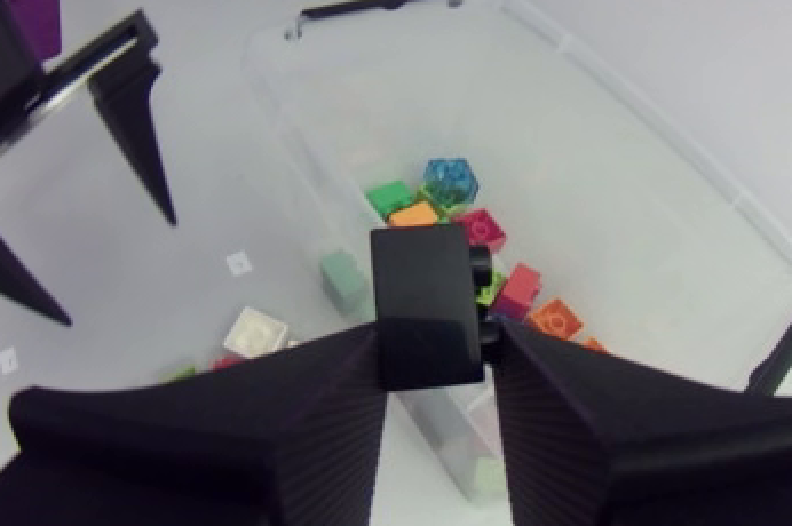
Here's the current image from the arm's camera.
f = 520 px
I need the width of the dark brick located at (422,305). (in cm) 2
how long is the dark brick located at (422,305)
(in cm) 3
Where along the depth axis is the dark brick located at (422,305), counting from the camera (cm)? 11
